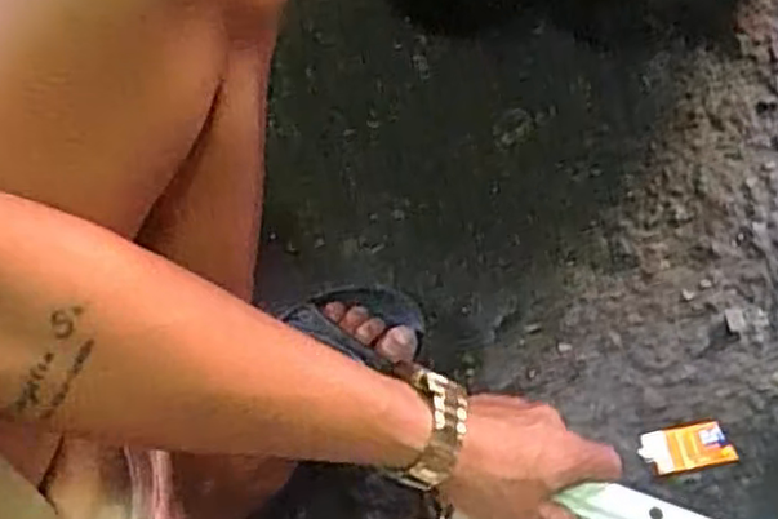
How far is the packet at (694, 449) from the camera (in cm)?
73.3
